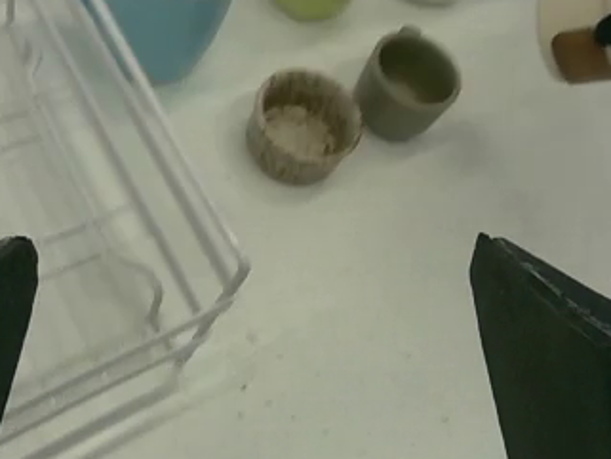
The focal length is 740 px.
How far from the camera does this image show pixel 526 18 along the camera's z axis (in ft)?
2.140

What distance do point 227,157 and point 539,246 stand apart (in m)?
0.232

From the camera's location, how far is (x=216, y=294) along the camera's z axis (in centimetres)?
44.2

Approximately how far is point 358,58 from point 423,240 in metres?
0.156

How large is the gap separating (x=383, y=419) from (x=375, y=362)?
0.034 meters

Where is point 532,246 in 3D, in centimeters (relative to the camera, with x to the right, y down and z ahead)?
(16.1, 1.1, 53.5)

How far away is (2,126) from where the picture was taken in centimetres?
44.4

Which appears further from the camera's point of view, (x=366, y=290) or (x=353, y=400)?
(x=366, y=290)

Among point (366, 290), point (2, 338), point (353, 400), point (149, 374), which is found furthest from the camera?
point (366, 290)

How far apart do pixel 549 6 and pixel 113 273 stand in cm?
30.4

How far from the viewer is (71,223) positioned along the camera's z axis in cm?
43.2

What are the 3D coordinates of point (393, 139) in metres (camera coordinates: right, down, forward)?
(0.063, -0.065, 0.536)

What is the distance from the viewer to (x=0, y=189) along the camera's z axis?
427mm

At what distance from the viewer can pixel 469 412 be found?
461 mm

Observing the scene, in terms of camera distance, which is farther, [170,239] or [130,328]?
[170,239]

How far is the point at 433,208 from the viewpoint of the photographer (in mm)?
522

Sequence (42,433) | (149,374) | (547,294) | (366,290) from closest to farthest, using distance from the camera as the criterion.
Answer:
(547,294), (42,433), (149,374), (366,290)

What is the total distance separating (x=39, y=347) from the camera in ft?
1.301

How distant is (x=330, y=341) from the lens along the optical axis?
1.481 feet

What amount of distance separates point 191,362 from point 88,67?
0.209m

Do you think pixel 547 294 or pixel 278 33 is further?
pixel 278 33

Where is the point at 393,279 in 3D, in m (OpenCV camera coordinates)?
(0.056, 0.031, 0.485)

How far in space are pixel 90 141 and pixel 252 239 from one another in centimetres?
11.8
